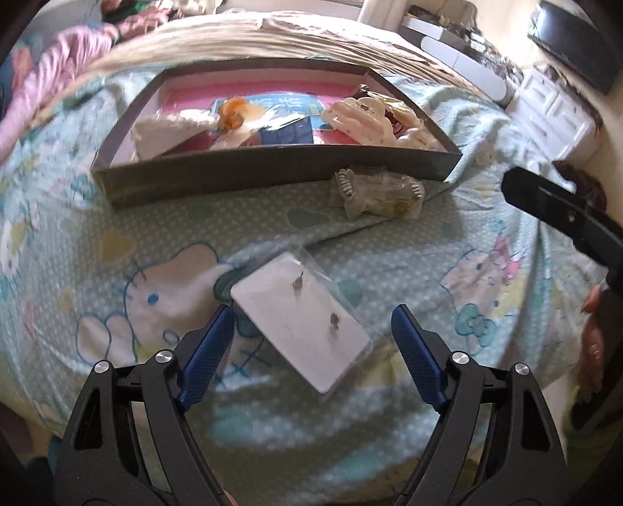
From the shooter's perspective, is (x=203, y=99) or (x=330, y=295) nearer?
(x=330, y=295)

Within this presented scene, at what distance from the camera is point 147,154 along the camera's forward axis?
14.5 cm

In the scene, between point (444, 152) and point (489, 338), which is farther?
point (444, 152)

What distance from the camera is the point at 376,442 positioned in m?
0.092

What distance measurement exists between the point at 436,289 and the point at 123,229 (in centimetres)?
21.2

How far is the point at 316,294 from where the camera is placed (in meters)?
0.114

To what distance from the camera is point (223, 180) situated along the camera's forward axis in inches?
5.73

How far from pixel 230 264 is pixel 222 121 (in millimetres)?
110

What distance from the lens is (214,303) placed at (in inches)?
4.51

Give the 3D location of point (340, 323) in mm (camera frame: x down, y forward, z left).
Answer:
(35, 109, -14)

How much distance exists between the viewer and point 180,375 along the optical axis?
64 mm

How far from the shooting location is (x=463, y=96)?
1.381 feet

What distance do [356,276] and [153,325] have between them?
0.384 feet

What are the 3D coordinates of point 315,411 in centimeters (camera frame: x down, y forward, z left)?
(7.7, 9.5, -0.2)

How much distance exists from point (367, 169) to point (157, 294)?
15.7 centimetres

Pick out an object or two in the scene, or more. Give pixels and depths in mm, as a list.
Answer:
- white earring card (300, 319): 106 mm
- Hello Kitty bedsheet (117, 241): 120 mm

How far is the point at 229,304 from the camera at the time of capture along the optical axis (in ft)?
0.379

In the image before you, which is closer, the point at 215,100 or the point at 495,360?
the point at 495,360
